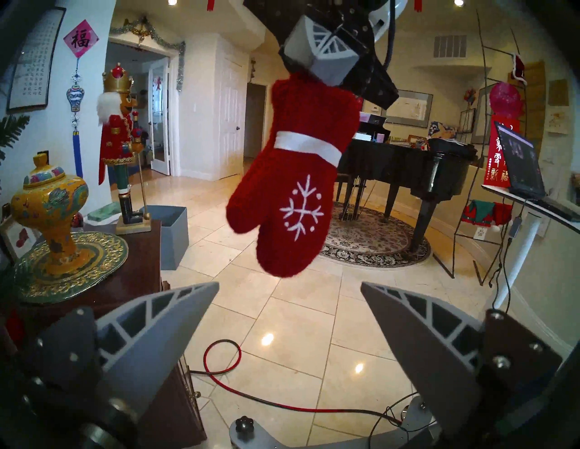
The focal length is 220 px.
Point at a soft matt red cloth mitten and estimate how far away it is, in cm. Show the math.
Position in the image: (282, 195)
Endpoints: (254, 161), (333, 191)
Span in the image = sqrt((333 - 254)^2 + (191 - 161)^2) = 85 px
True span ≈ 5.8 cm
Depth = focal length * true span / span in the image = 220 * 5.8 / 85 = 15.0 cm
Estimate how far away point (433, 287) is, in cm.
160.5
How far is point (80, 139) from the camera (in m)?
1.214
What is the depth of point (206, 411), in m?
0.701
